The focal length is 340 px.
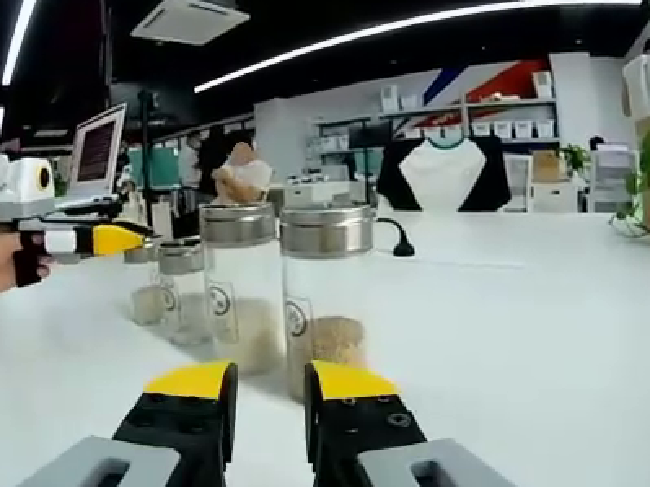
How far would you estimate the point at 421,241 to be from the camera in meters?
0.679

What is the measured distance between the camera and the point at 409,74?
16.615 ft

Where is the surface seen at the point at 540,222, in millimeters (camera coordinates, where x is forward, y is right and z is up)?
(789, 580, 39)

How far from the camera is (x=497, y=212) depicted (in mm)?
1016

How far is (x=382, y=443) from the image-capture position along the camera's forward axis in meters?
0.072

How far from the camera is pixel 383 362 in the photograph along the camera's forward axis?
0.255 metres

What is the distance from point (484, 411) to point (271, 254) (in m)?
0.179

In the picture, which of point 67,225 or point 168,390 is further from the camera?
point 67,225

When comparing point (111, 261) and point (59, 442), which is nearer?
point (59, 442)

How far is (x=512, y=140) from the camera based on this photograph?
4288mm

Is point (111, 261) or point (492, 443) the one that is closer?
point (492, 443)

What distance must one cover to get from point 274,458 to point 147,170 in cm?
203.2

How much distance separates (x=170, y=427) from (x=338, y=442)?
0.040m

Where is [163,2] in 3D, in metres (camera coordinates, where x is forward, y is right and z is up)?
(2.213, -1.347, 2.110)

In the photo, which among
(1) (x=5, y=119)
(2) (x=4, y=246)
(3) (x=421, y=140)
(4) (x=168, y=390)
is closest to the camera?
(4) (x=168, y=390)

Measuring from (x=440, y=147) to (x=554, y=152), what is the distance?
2092mm

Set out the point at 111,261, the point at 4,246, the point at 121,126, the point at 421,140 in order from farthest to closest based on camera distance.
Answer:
the point at 421,140, the point at 121,126, the point at 111,261, the point at 4,246

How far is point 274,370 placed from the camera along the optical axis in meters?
0.248

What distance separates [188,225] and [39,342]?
7.615ft

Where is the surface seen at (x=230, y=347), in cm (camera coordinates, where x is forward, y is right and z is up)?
(23.7, -6.7, -7.8)

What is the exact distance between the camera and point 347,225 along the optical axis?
18.3cm

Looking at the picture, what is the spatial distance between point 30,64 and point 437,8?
4994 mm

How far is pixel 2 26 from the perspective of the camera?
1686 millimetres
